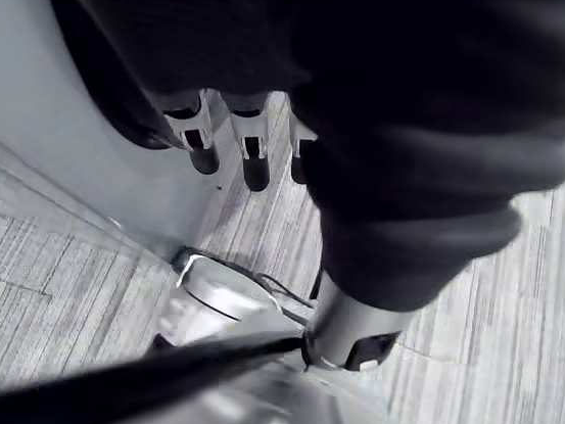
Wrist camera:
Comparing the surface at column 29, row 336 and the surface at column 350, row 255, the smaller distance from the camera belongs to the surface at column 350, row 255.
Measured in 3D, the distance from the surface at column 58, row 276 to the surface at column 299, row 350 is 714 mm.
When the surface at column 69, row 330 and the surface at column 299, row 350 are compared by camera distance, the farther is the surface at column 69, row 330.
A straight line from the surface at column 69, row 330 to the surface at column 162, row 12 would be 749 mm long.
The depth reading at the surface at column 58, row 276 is 649 mm.
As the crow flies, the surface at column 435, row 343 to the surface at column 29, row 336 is 872 mm.
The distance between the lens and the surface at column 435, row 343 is 704 mm.
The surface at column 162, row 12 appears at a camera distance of 68 mm.
